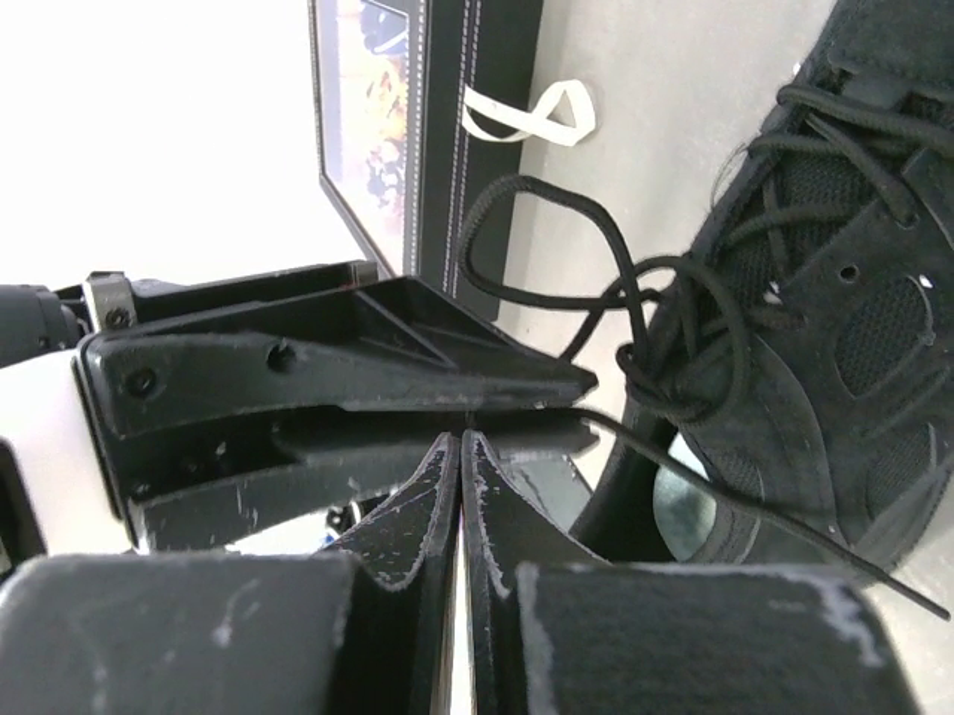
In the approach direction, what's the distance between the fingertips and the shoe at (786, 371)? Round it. 1 cm
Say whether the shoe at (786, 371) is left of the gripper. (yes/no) no
